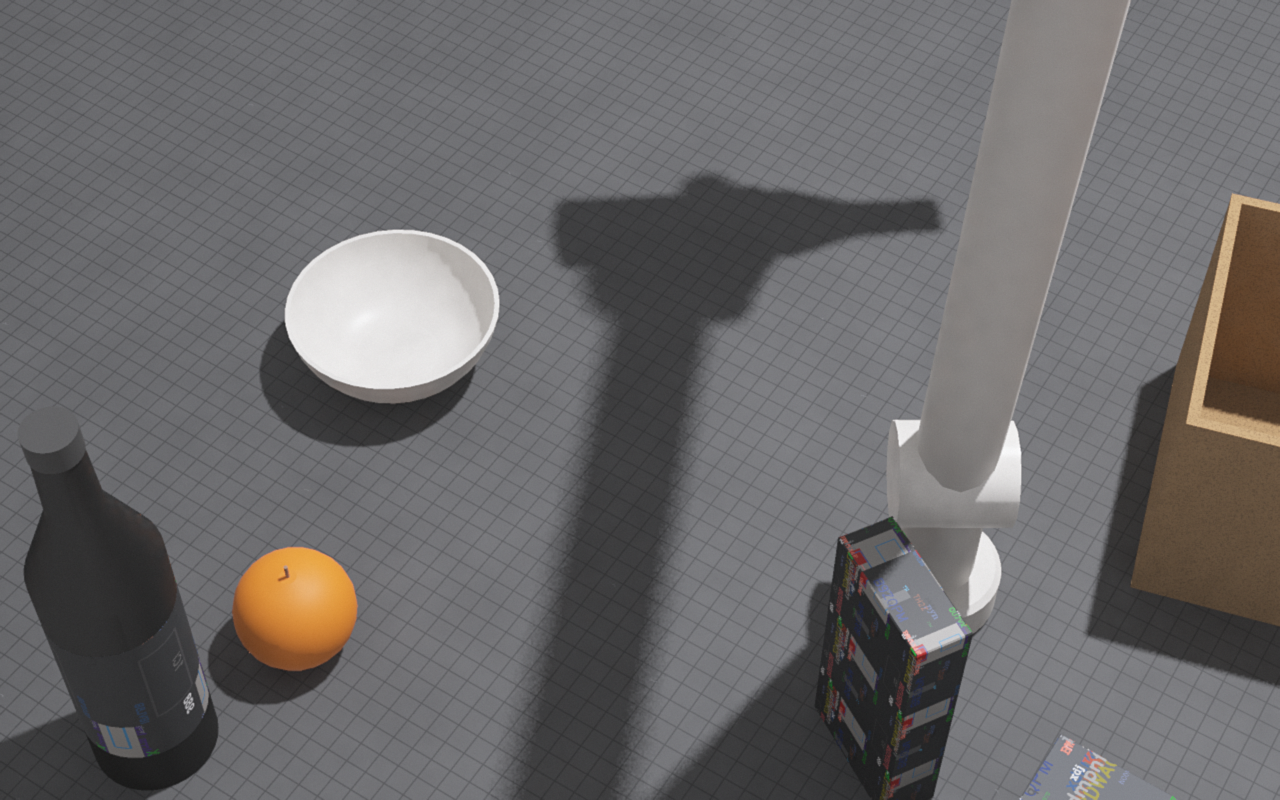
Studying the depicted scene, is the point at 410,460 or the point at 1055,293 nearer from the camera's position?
the point at 410,460

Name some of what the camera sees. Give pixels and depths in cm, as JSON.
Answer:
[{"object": "box", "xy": [890, 663], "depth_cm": 110.8}]

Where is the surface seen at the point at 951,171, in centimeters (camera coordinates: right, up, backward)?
(24.0, 17.6, -155.9)

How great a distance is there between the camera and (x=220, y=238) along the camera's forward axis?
59.44 inches

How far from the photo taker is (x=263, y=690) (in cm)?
126.3

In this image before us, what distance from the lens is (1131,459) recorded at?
4.536ft

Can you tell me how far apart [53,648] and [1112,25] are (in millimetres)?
654

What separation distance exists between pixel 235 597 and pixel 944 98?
0.711 metres

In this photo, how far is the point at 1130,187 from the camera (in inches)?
61.00

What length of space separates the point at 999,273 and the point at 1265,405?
0.475 meters

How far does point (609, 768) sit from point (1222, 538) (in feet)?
1.323

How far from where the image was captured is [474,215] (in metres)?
1.526

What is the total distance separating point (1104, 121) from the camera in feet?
5.236

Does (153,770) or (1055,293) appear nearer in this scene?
(153,770)

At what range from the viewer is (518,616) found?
1299mm

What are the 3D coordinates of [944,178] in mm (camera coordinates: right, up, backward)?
(234, 170, -1554)

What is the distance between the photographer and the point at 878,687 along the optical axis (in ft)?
3.736

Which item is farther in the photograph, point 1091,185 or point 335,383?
point 1091,185
